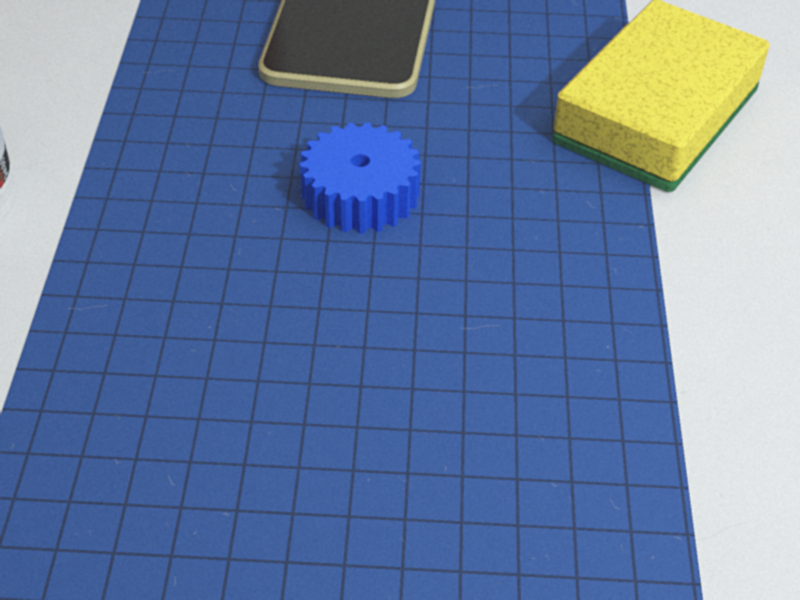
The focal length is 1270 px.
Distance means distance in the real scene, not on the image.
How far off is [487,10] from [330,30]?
8.7 cm

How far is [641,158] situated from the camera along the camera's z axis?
56.4cm

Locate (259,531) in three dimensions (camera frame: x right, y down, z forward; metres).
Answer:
(-0.049, 0.080, 0.442)

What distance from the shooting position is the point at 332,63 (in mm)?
616

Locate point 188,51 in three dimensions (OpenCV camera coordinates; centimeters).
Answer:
(-10.5, -12.4, 63.4)

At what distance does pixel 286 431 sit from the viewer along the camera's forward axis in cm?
47.2

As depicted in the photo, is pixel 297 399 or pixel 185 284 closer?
pixel 297 399

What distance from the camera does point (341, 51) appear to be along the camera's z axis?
0.623 meters

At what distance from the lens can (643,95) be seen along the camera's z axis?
0.569 metres

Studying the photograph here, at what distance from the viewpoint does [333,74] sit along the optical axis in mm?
610

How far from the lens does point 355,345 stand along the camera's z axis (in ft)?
1.647

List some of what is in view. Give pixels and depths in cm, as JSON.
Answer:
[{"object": "sponge", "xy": [660, 94], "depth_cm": 57.0}]

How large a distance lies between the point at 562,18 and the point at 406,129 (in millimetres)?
123

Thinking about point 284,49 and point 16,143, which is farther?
point 284,49

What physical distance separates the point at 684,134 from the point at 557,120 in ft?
0.196

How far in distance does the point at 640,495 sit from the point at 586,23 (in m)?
0.294

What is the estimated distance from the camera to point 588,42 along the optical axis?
0.646 metres

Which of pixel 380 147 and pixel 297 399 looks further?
pixel 380 147
